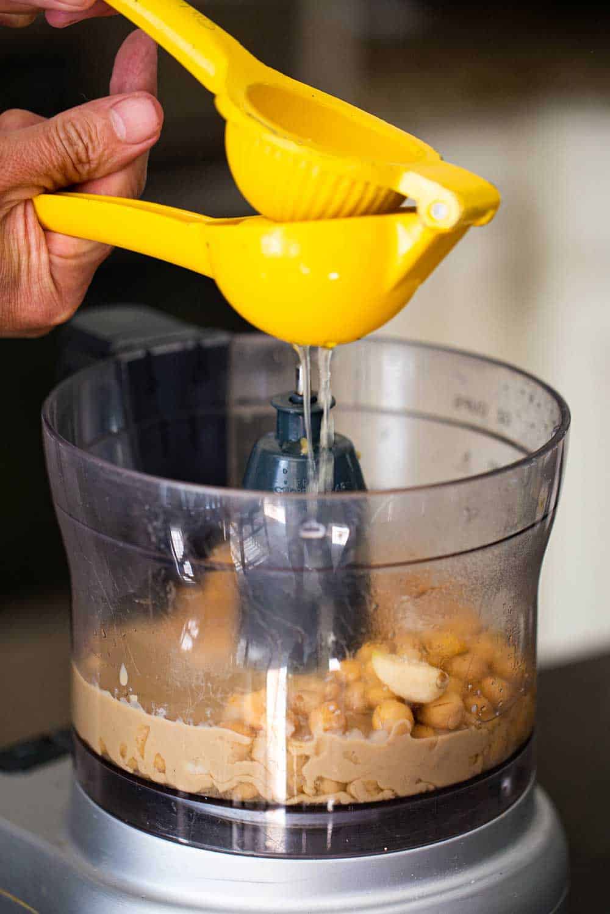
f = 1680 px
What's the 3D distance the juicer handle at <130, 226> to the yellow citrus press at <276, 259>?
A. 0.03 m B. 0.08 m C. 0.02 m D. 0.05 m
B
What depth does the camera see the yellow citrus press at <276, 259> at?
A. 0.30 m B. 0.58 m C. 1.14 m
B
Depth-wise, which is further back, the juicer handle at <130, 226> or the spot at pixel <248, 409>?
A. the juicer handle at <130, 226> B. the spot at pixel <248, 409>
B
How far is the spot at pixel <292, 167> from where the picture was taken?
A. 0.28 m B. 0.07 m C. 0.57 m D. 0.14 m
C
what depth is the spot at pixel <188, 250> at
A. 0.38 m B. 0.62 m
B
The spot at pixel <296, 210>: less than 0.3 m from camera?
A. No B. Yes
A
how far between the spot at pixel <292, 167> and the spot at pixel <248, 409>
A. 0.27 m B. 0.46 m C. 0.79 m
A
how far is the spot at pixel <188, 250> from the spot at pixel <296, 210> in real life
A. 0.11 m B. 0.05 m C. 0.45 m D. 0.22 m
B
